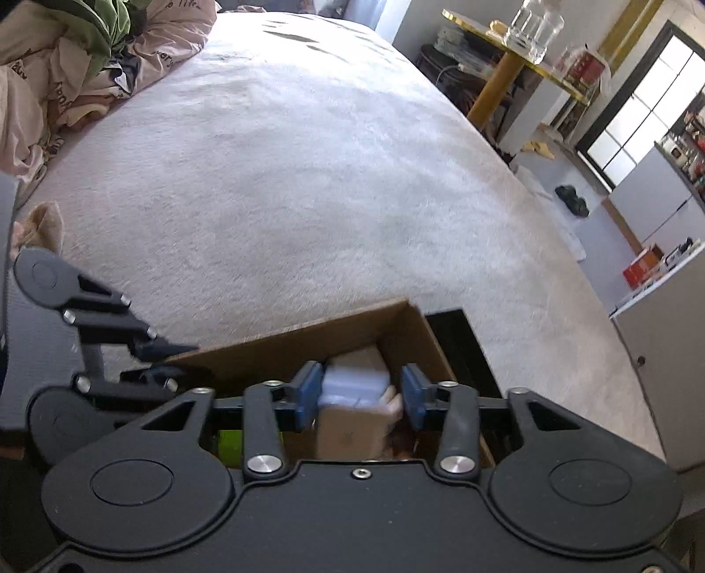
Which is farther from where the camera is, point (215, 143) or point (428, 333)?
point (215, 143)

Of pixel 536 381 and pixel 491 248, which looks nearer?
pixel 536 381

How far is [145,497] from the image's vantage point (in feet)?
0.13

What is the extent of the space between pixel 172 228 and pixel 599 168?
3.10 m

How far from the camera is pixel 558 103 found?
1921 mm

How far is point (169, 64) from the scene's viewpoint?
456 mm

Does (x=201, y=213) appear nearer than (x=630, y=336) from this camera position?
Yes

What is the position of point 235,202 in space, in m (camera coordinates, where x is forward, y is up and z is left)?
(0.346, 0.103, 0.145)

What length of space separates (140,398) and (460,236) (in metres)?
0.42

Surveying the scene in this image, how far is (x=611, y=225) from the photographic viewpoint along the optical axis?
1.77m

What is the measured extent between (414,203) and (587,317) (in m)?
0.35

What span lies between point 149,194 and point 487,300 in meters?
0.44

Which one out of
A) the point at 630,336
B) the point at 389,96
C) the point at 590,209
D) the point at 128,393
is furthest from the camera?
the point at 590,209

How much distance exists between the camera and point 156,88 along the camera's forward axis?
43.2 centimetres

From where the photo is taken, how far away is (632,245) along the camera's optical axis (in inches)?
67.26

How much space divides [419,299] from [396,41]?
143.2 centimetres

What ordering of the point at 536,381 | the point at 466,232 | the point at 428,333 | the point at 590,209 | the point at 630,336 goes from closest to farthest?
the point at 428,333 < the point at 536,381 < the point at 466,232 < the point at 630,336 < the point at 590,209

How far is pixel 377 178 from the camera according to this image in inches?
17.56

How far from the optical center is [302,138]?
44.7 cm

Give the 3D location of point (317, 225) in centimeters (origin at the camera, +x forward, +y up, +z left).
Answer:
(36.2, 7.4, 5.0)

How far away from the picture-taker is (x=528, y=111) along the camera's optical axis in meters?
1.29

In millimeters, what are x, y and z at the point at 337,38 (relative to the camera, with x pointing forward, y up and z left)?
(774, 767, 75)

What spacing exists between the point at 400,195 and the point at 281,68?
0.43 metres
